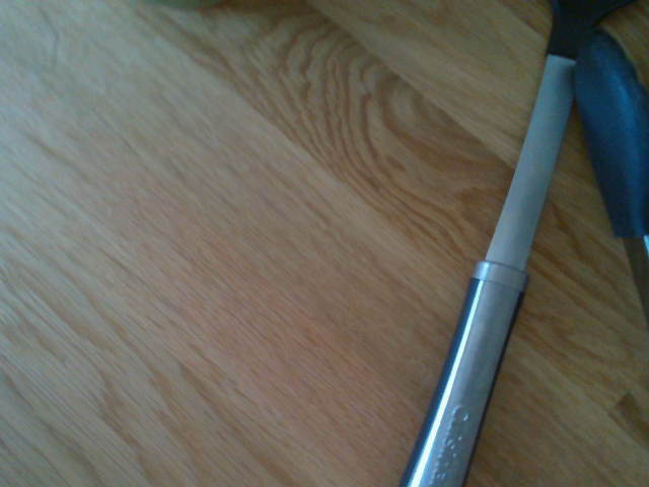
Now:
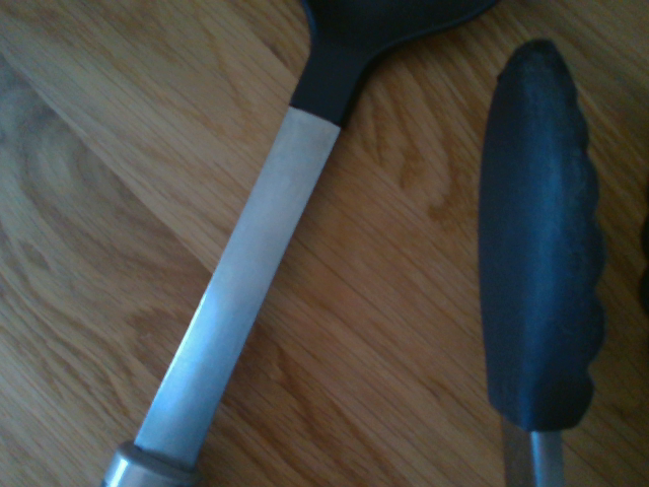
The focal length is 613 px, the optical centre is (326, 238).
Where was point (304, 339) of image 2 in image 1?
[568, 196]
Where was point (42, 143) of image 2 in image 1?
[393, 95]
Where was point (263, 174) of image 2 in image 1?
[539, 94]
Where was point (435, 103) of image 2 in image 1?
[631, 46]
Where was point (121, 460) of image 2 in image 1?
[483, 263]
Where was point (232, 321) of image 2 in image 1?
[536, 180]
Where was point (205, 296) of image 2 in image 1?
[516, 169]
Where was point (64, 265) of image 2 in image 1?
[414, 167]
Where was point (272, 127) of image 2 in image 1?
[533, 70]
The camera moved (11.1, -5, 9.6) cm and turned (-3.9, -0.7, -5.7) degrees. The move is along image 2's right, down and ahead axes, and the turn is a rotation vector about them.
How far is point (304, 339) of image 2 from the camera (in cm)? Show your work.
Match in image 1: (568, 196)
Lens distortion: small
Corrected for the turn = (568, 196) rotated by (3.9, 0.7, 5.7) degrees = (583, 179)
Parallax in x = 583 - 304 = 279 px
Pixels from centre = 583 - 326 = 257 px
Depth = (focal length * move right - pixels from centre * move ahead) / parallax = (613 * 11.1 - 257 * 9.6) / 279 = (6804.3 - 2467.2) / 279 = 4337.1 / 279 = 15.5 cm
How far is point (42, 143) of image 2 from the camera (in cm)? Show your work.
Match in image 1: (393, 95)
Lens distortion: small
Corrected for the turn = (393, 95) rotated by (3.9, 0.7, 5.7) degrees = (418, 58)
Parallax in x = 418 - 42 = 376 px
Pixels from centre = 418 - 326 = 92 px
Depth = (focal length * move right - pixels from centre * move ahead) / parallax = (613 * 11.1 - 92 * 9.6) / 376 = (6804.3 - 883.2) / 376 = 5921.1 / 376 = 15.7 cm
